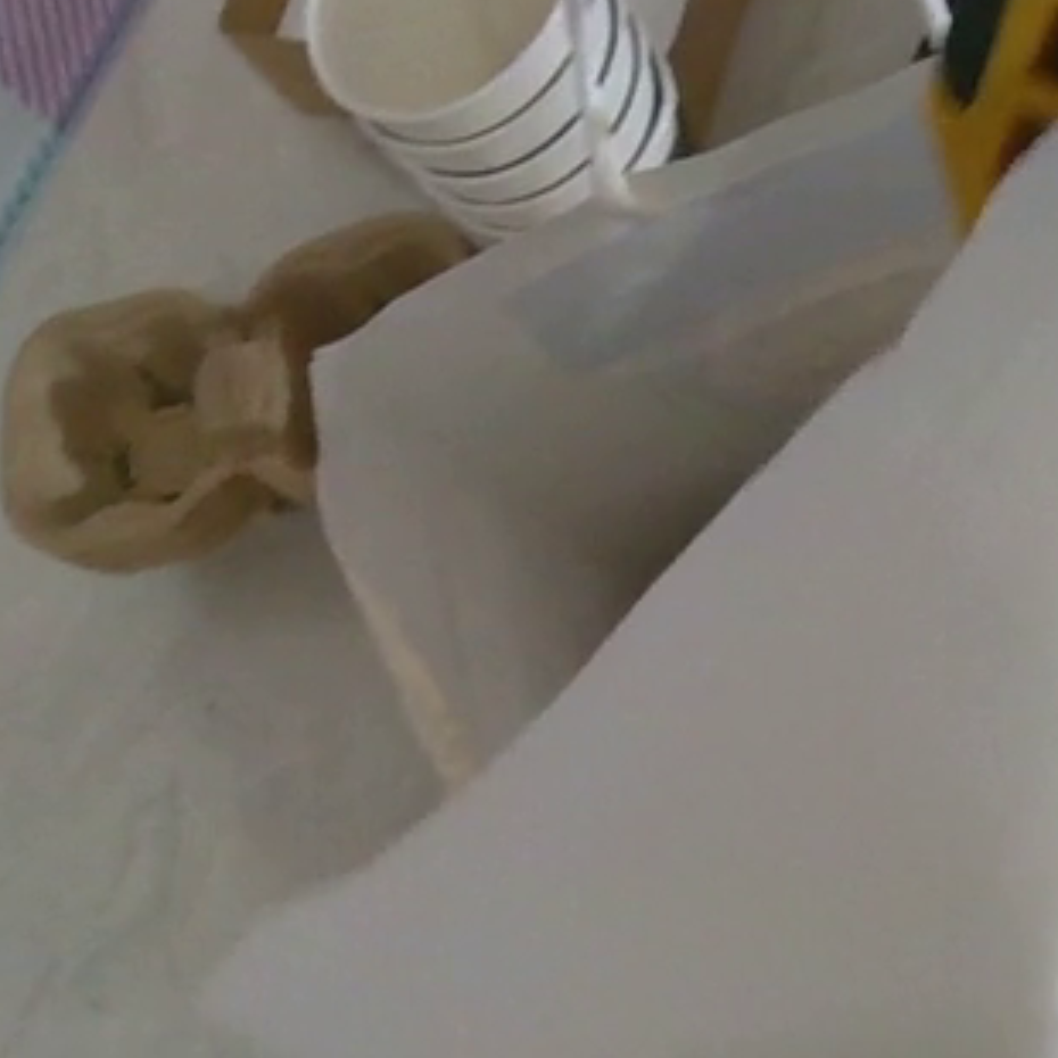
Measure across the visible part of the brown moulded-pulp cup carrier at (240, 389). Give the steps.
Real size: about 9.1 cm
Opposite edges: (211, 295), (276, 507)
Apparent size = sqrt((276 - 211)^2 + (507 - 295)^2) = 222 px
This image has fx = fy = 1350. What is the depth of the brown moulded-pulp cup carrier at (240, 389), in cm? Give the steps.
Depth = focal length * real size / apparent size = 1350 * 9.1 / 222 = 55.3 cm
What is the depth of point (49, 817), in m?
0.60
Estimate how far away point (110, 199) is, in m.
0.65
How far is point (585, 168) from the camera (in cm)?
41.7
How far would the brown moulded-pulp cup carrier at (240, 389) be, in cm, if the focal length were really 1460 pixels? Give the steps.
Depth = focal length * real size / apparent size = 1460 * 9.1 / 222 = 59.8 cm
